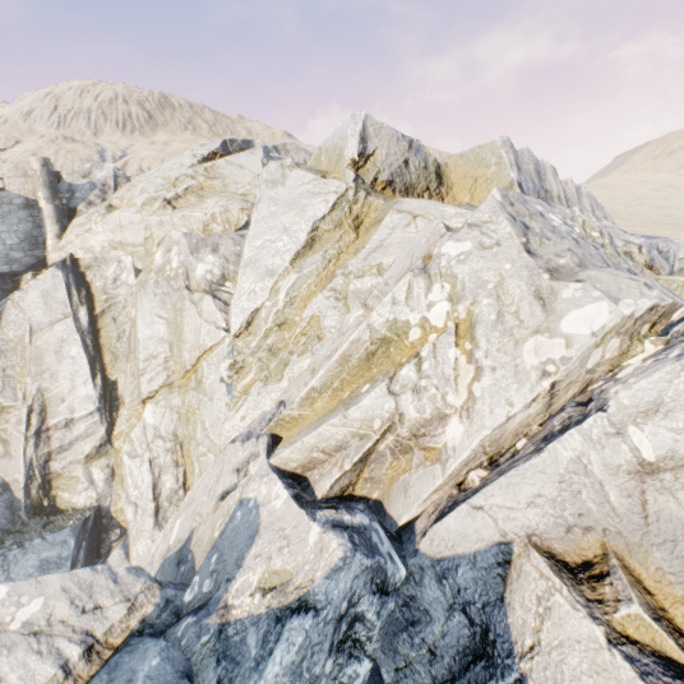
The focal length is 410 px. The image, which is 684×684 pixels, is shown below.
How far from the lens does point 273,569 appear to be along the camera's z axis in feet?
22.3

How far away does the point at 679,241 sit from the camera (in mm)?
19286

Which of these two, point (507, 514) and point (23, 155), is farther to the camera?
point (23, 155)

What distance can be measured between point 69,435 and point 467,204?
2178cm

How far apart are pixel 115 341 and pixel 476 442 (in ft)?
68.7

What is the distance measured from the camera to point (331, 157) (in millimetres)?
17758

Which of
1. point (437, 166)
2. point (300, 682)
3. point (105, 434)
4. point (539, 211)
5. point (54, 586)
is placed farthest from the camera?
point (105, 434)

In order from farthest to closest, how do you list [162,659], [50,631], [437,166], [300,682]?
[437,166]
[50,631]
[162,659]
[300,682]

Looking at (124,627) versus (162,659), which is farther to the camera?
(124,627)

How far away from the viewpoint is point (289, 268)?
15586 millimetres

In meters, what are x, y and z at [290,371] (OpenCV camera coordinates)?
(-1.76, 0.99, 14.07)

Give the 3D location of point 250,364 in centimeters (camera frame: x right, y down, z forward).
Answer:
(-334, 78, 1513)

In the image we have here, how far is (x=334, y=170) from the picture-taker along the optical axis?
17.2m

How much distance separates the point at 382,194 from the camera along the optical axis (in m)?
16.4

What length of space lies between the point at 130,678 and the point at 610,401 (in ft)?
26.2

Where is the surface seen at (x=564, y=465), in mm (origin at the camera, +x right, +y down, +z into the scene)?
(3117, 1705, 5754)

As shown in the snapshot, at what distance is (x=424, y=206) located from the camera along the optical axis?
14.0m

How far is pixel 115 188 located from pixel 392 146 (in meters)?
18.4

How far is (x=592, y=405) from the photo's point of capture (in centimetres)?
654

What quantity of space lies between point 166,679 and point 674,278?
56.3ft

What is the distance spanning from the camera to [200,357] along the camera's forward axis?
16460mm

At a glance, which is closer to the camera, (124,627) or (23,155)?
(124,627)

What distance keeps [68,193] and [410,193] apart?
21.8m
